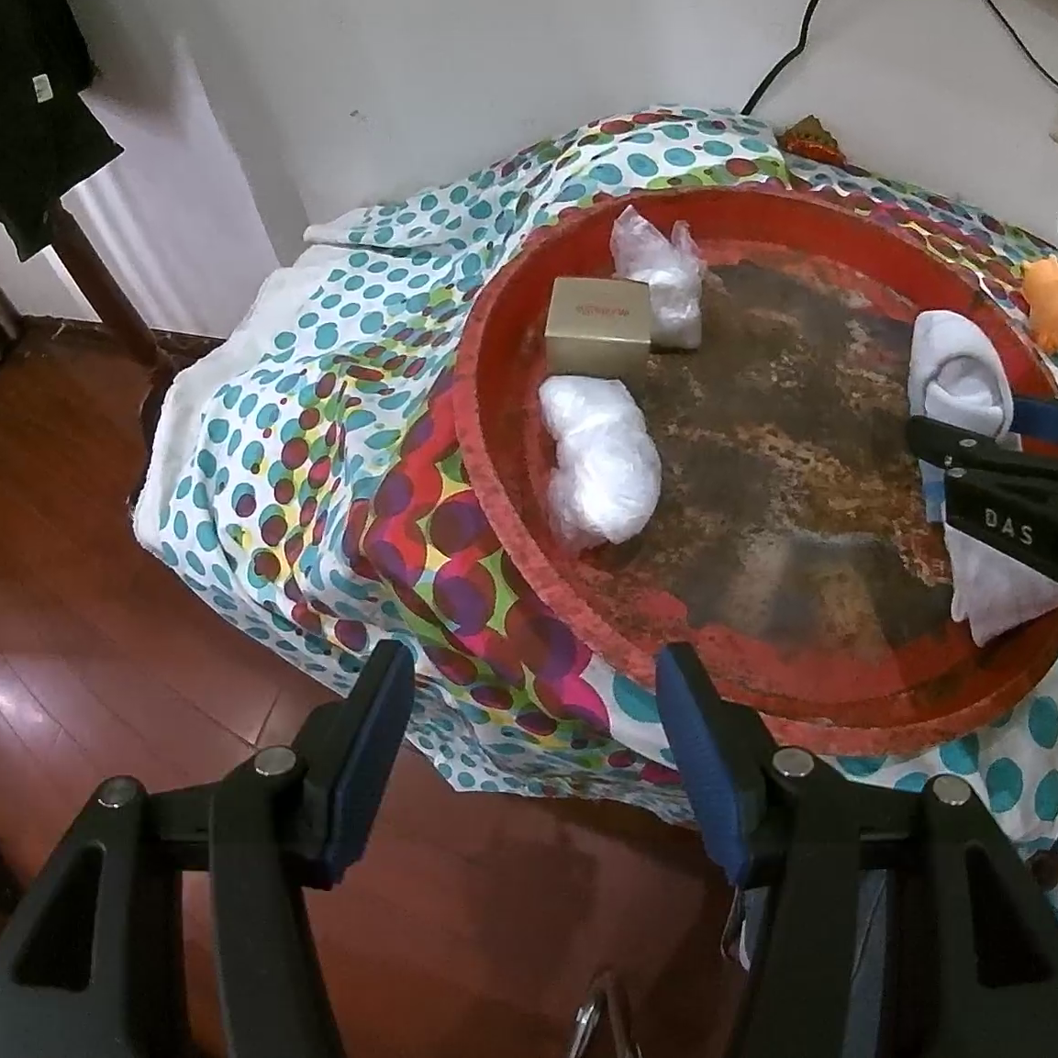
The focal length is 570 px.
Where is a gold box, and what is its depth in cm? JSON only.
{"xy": [599, 325], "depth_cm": 23.1}
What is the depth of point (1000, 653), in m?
0.17
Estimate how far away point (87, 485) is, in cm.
108.4
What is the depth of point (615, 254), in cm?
27.0
